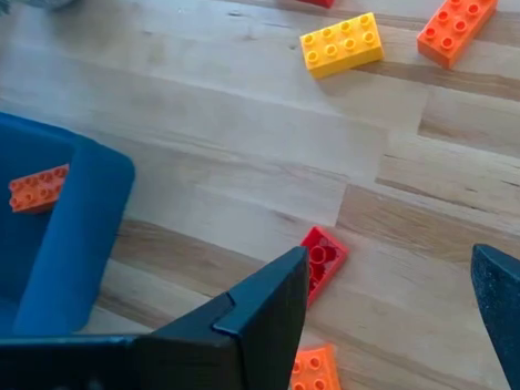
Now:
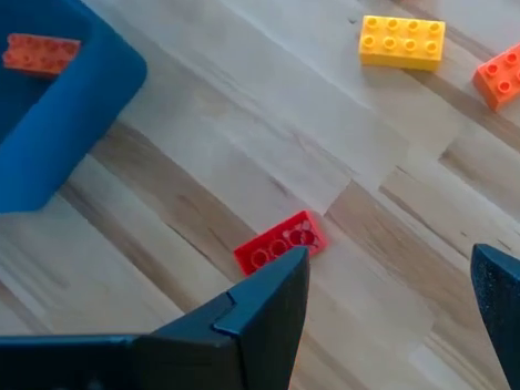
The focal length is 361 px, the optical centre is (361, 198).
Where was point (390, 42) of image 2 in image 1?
[331, 49]
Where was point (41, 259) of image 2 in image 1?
hidden
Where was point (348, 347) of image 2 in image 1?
[406, 338]
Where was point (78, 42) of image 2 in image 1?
[66, 165]
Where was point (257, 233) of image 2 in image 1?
hidden
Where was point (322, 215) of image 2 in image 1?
[333, 227]
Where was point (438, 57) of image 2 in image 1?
[378, 43]
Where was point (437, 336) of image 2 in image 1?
hidden
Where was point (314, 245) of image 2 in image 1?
[337, 256]
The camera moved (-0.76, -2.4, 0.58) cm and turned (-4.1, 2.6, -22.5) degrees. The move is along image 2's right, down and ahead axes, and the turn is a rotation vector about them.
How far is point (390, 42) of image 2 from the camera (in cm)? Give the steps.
In image 1: (331, 49)
Lens distortion: small
Without the rotation = (331, 49) rotated by (4.1, -2.6, 22.5) degrees = (380, 15)
Disparity in y = 15 − 42 = -27 px
Pixels from centre = 15 − 198 = -183 px
Depth = (focal length × move down − pixels from centre × move ahead) / disparity = (361 × (-2.4) − (-183) × 0.58) / (-27) = (-866.4 − (-106.14)) / (-27) = -760.26 / (-27) = 28.2 cm
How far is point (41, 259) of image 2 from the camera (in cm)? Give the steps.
In image 1: hidden, so can't triangulate
Depth by eye ≈ 30.9 cm
